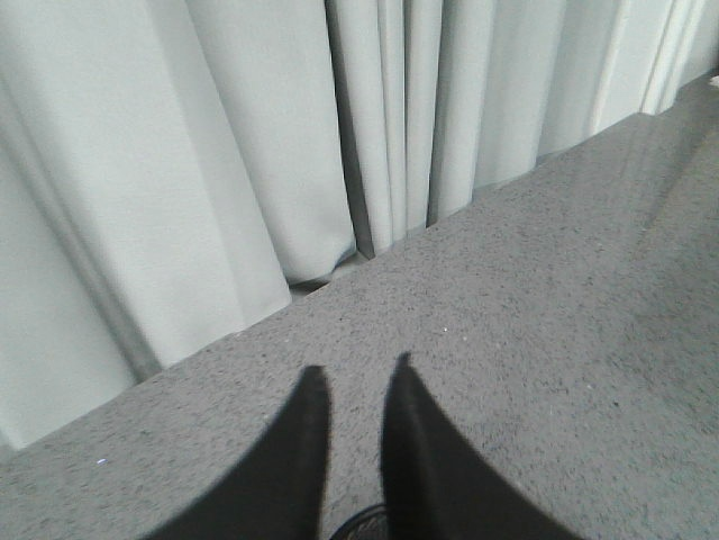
> Is the surface at (56, 518) at less than 880 millimetres from the camera?
Options: Yes | No
Yes
> What's the depth to the surface at (167, 252)?
Options: 398 millimetres | 278 millimetres
398 millimetres
> Depth to the surface at (366, 378), please.
Options: 438 millimetres | 288 millimetres
438 millimetres
> The surface at (402, 44) vs the surface at (512, 171): is the first one nearer the camera?
Options: No | Yes
Yes
> Estimate the distance from the camera to the surface at (202, 141).
Options: 362 millimetres | 794 millimetres
362 millimetres
> Estimate how far from the lens the surface at (338, 272) is.
Options: 330 millimetres | 577 millimetres
577 millimetres
